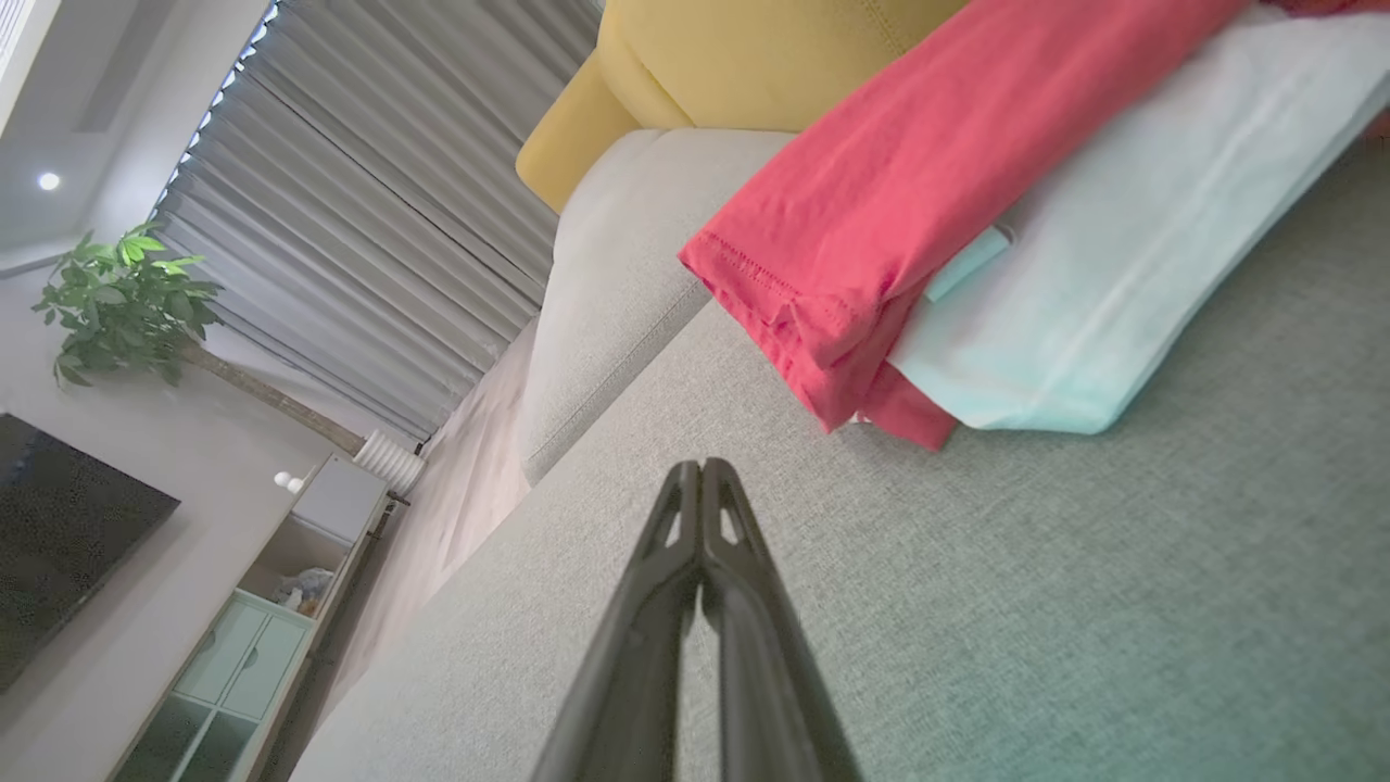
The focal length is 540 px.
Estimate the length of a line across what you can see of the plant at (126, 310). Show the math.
Physical span ≈ 67.0 cm
Endpoints: (125, 234), (127, 370)
Span in the image = sqrt((127 - 125)^2 + (370 - 234)^2) = 136 px
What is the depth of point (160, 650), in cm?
192.5
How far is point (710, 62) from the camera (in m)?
0.852
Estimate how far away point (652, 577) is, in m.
0.076
